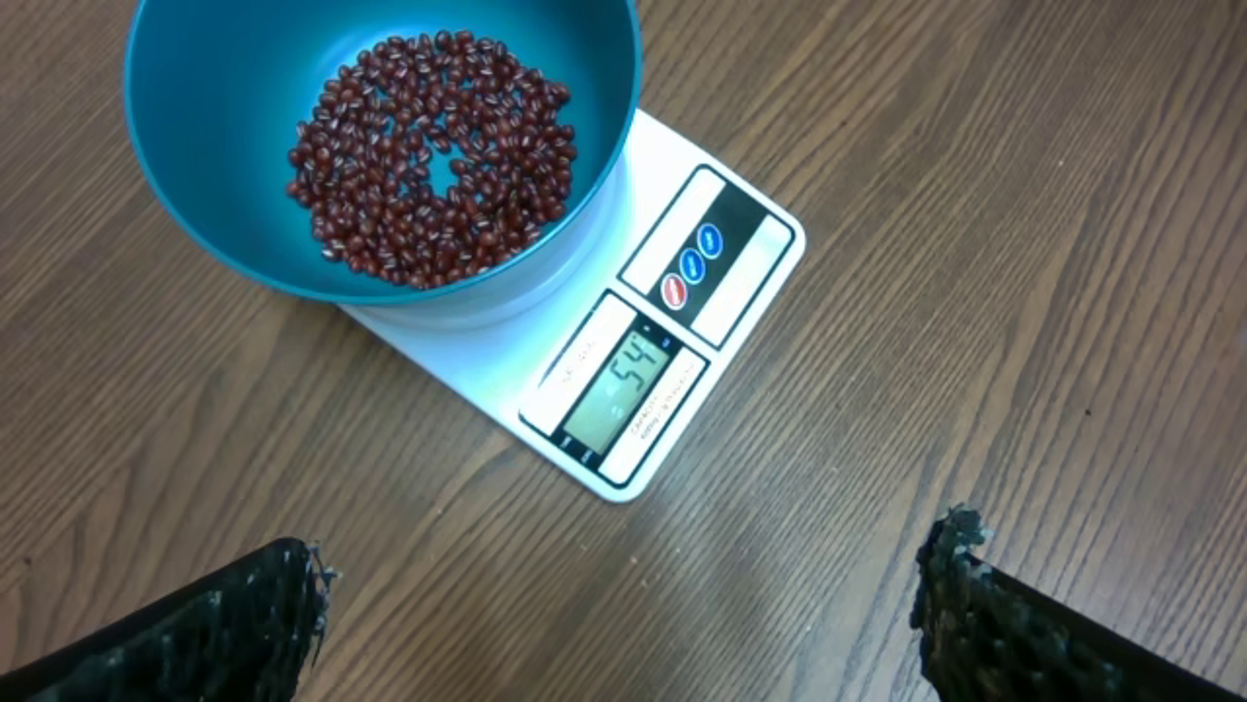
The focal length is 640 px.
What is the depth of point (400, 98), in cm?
26.7
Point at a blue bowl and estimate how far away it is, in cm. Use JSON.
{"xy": [230, 59], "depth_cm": 23.6}
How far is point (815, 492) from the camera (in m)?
0.282
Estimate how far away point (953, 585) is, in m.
0.089
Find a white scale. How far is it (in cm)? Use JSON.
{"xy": [587, 344], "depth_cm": 27.0}
